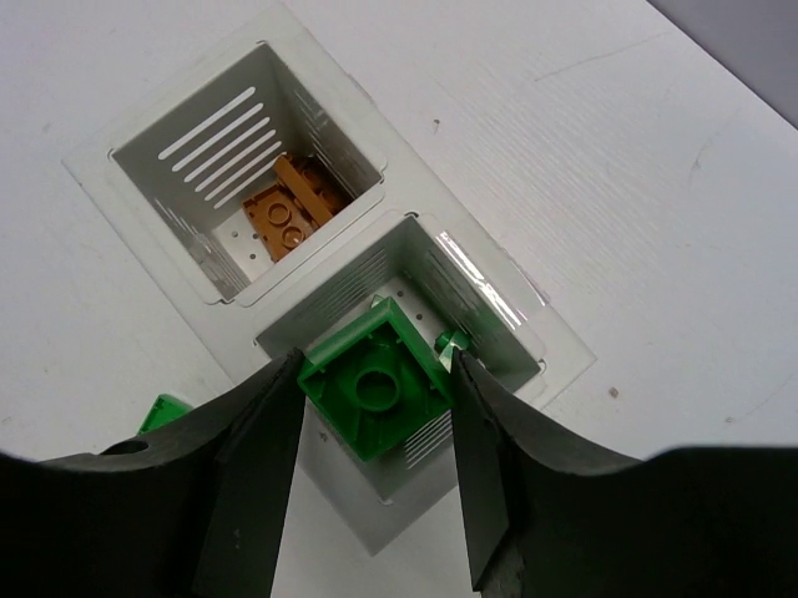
Estimate how far from the lens the green brick seen at [375, 385] is. A rough figure will do.
0.14 metres
What's the left-right separation from the fingertips to the white box seen at [530, 315]? A rough figure will do.
Right by 0.05 metres
Looking down the gripper's axis, how far ahead of the tips is the white box seen at [530, 315]? A rough figure will do.
0.03 metres
